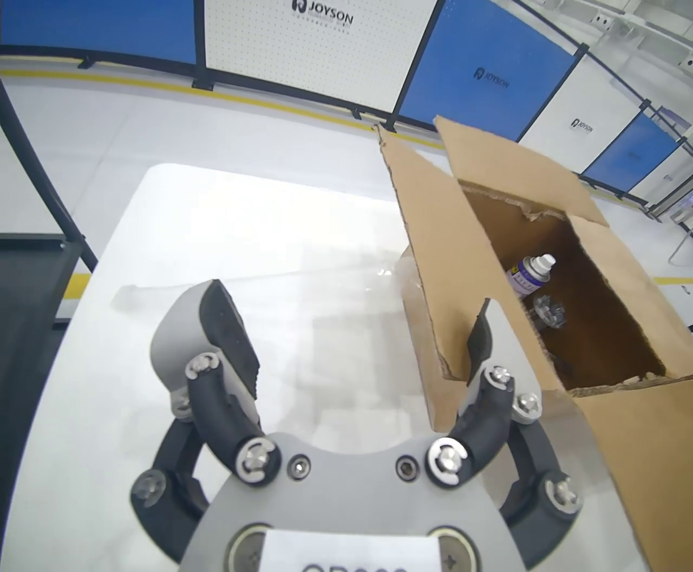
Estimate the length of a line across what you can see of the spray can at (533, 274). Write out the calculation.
Real size ≈ 4.4 cm
Edge pixels: (523, 258), (542, 286)
Size in pixels = √((542 - 523)² + (286 - 258)²) = 34 px
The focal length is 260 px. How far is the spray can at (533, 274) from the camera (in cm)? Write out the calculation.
Distance from the camera = focal length · real size / size in pixels = 260 · 4.4 / 34 = 33.6 cm
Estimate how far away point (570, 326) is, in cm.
38.4
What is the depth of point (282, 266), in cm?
34.7
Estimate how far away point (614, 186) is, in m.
3.361
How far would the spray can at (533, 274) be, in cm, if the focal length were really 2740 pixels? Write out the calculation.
Distance from the camera = focal length · real size / size in pixels = 2740 · 4.4 / 34 = 354.6 cm
